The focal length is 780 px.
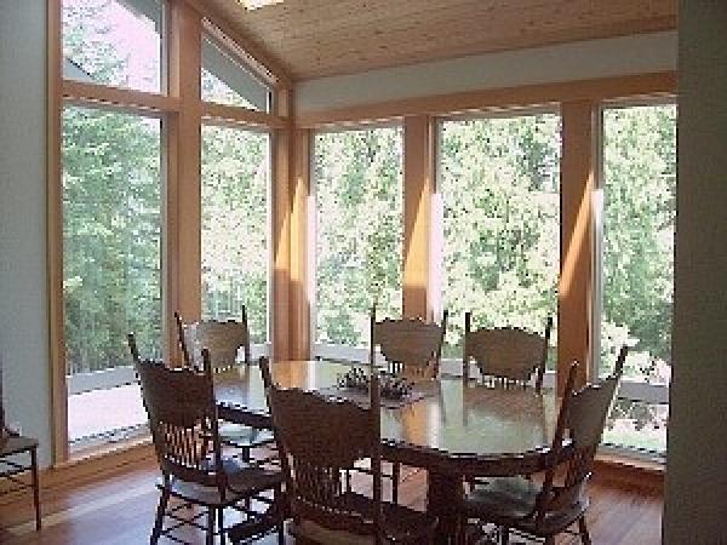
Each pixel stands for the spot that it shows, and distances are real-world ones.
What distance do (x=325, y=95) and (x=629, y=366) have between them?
2.96 meters

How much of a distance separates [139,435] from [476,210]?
2710 millimetres

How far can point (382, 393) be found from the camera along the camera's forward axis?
333 cm

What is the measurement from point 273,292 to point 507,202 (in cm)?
210

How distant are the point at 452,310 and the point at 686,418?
3.38 meters

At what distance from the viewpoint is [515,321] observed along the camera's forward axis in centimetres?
512

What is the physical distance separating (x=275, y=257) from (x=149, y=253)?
1.18m

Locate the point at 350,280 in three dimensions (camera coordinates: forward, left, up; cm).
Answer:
(600, 10, -6)

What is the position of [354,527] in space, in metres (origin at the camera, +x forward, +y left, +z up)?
(2.57, 0.03, -0.84)

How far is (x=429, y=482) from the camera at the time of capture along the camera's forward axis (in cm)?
318

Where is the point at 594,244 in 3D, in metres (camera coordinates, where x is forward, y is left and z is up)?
(4.76, -1.42, 0.17)

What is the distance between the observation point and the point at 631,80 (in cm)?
449

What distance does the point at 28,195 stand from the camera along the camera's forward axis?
4.43 m

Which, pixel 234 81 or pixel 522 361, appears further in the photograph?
pixel 234 81

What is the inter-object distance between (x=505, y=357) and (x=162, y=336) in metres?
2.61

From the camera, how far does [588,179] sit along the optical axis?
15.5ft

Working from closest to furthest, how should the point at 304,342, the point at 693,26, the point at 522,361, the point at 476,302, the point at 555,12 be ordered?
the point at 693,26 < the point at 522,361 < the point at 555,12 < the point at 476,302 < the point at 304,342

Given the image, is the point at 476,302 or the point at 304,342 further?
the point at 304,342

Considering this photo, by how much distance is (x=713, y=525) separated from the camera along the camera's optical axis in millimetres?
2010

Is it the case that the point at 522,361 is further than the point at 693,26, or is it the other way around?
the point at 522,361

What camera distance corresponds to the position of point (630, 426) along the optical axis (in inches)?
187

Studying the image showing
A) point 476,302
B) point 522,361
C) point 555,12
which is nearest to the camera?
point 522,361

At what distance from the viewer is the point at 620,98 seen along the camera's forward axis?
15.1 feet
